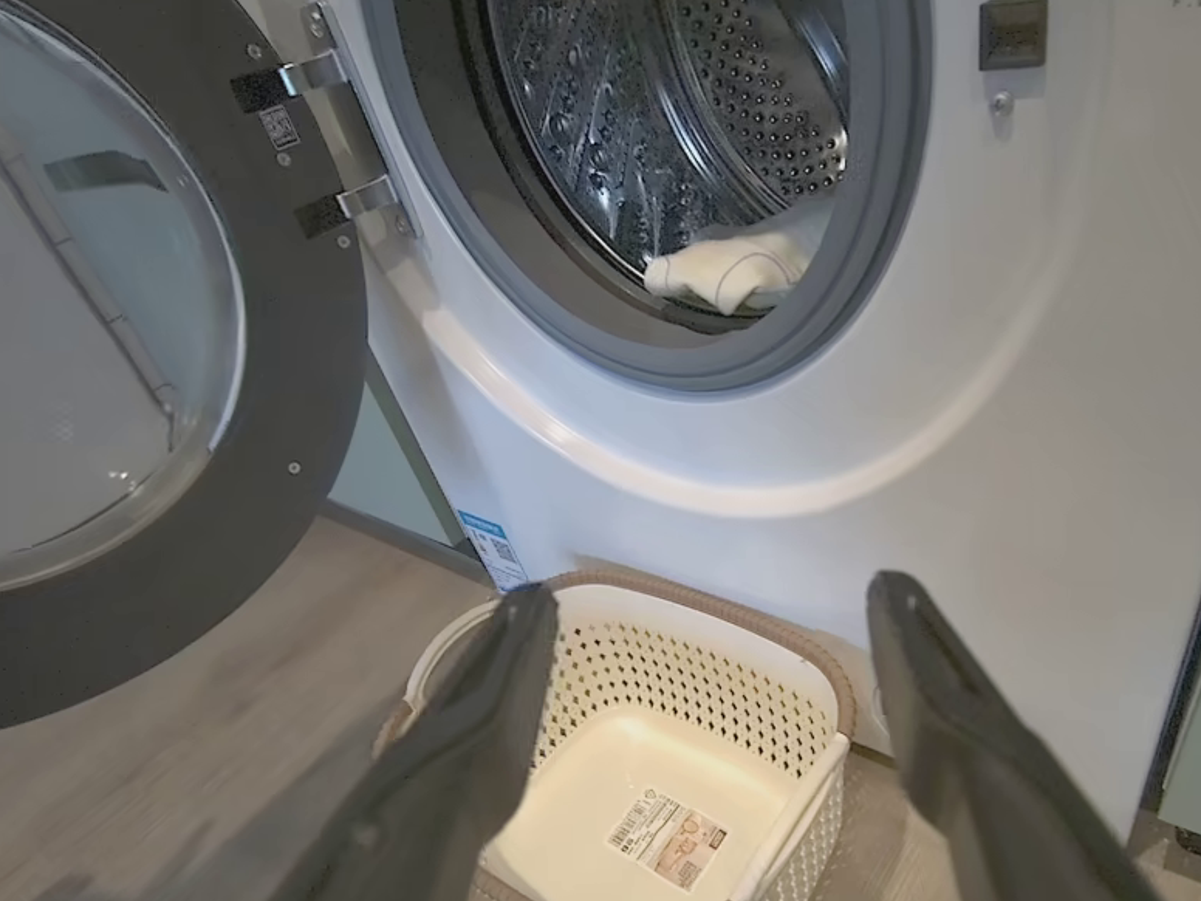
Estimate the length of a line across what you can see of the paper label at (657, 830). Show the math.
True size ≈ 7.1 cm
Opposite edges: (628, 813), (709, 862)
Size in the image = sqrt((709 - 628)^2 + (862 - 813)^2) = 95 px
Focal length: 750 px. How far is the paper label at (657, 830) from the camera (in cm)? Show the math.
Distance from the camera = focal length * true size / size in the image = 750 * 7.1 / 95 = 56.1 cm
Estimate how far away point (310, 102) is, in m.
0.42
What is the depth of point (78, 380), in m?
0.39
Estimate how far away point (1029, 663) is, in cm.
38.6
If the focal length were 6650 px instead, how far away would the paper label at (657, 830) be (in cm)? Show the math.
Distance from the camera = focal length * true size / size in the image = 6650 * 7.1 / 95 = 497.0 cm
